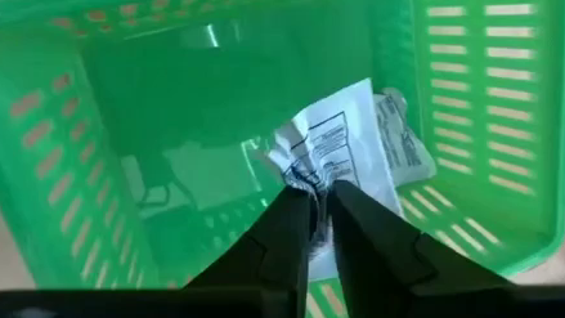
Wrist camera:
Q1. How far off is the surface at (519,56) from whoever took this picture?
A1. 5.2 inches

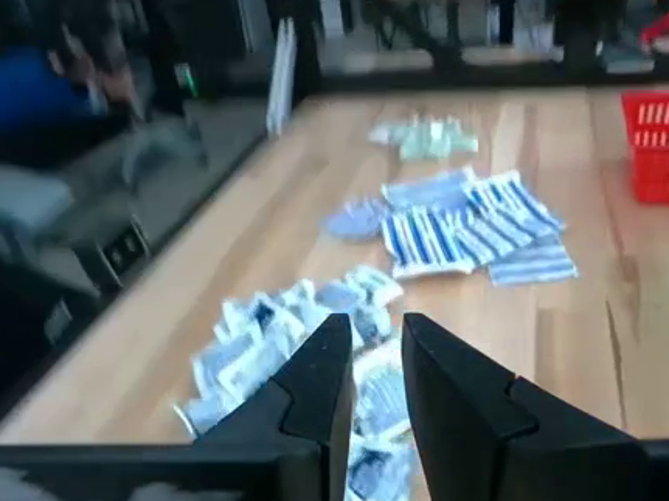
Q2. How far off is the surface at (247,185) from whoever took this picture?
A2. 21.6 inches

